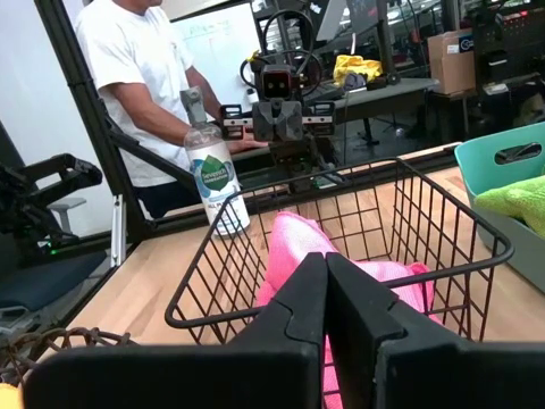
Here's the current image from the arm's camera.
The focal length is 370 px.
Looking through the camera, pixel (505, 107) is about 244.2 centimeters away.
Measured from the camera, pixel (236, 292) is 48.1 centimeters away.
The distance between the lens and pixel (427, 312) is 28.7 centimeters.
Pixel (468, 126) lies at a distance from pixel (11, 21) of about 344.8 centimeters.
